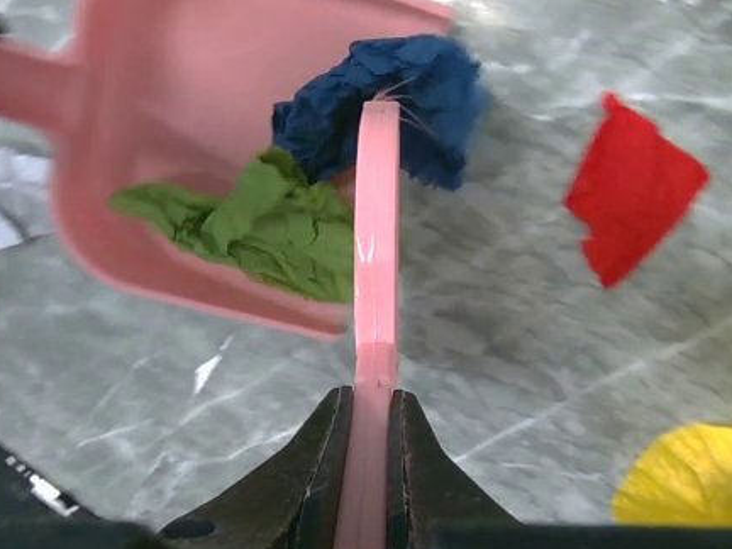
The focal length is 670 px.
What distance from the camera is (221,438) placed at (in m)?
0.335

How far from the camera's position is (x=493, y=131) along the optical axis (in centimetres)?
27.2

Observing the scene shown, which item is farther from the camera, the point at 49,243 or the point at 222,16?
the point at 49,243

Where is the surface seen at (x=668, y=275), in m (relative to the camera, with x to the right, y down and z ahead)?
(0.123, 0.000, 0.266)

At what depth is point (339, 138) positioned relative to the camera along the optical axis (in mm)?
254

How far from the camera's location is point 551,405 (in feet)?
0.950

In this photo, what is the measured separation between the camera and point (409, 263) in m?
0.292

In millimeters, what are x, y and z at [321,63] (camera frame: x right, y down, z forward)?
(-17, -83, 270)

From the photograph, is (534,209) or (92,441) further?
(92,441)

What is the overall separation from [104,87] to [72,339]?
143 millimetres

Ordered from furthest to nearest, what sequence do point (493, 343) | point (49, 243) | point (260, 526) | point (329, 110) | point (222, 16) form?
point (49, 243), point (493, 343), point (222, 16), point (329, 110), point (260, 526)

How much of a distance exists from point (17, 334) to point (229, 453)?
12.8 cm

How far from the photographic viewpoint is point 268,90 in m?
0.274

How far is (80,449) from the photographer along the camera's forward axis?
0.359 metres

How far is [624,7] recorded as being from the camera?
0.251 meters

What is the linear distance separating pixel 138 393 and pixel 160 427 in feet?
0.068

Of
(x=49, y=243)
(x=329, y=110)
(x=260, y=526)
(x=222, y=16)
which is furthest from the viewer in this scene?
(x=49, y=243)

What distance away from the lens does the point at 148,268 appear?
0.287 meters

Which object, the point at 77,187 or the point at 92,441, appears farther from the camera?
the point at 92,441

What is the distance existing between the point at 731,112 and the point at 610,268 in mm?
73

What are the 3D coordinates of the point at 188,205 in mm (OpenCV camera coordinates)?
(-68, -26, 262)

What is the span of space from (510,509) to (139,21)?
0.850 feet

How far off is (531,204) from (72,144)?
7.07 inches
